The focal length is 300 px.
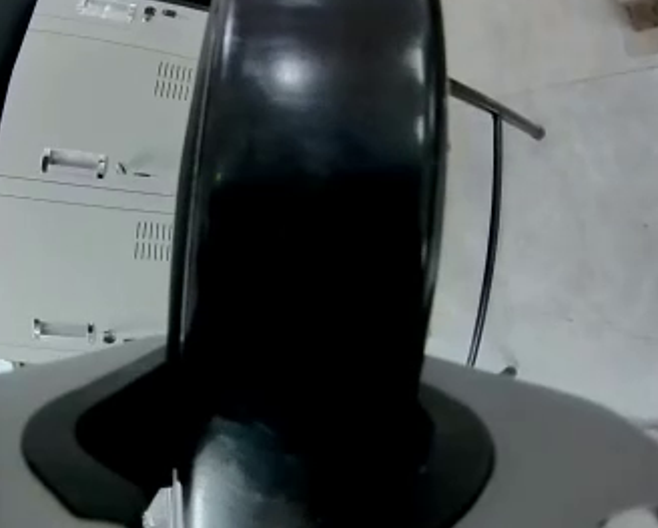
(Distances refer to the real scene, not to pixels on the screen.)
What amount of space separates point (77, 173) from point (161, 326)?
303 millimetres

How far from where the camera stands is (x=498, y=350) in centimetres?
84.5

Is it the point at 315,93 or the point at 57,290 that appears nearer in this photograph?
the point at 315,93

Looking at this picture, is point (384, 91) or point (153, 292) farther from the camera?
point (153, 292)

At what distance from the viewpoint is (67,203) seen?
0.358m

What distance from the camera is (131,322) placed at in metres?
0.463

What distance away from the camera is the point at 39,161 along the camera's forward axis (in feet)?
1.032

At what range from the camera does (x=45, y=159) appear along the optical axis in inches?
12.57

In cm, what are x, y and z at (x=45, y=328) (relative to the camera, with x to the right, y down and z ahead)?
(-45.5, 13.7, 37.7)

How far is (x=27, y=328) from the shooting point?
14.10 inches

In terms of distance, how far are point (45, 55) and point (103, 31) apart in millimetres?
110

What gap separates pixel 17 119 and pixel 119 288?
1.089 ft

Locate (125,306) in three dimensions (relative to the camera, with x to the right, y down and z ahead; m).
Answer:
(-0.339, 0.088, 0.451)

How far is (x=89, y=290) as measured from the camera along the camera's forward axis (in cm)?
40.9

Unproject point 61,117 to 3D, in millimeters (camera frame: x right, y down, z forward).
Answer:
(-416, -213, 317)

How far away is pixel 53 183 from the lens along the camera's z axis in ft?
1.105

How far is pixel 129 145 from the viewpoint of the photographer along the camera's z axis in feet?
1.290

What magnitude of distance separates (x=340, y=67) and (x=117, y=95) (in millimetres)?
508

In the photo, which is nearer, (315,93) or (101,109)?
(315,93)

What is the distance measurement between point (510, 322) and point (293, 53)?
3.034 feet

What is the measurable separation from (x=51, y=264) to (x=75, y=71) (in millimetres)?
326
